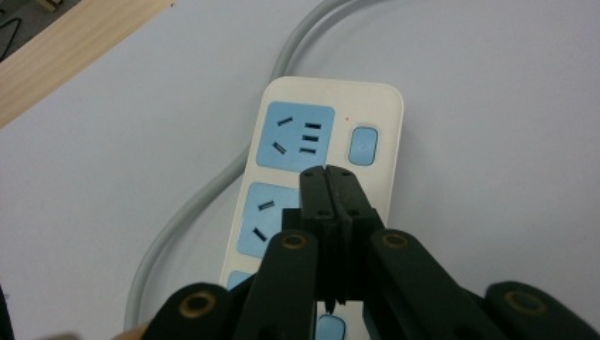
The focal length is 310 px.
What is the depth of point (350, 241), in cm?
7.9
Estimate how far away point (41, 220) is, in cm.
21.3
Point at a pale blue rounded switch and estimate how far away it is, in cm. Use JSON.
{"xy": [364, 146], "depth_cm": 14.1}
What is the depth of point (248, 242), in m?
0.143
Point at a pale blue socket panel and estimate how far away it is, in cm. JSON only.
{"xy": [293, 135], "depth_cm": 15.0}
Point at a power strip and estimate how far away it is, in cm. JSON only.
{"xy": [326, 128], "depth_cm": 14.7}
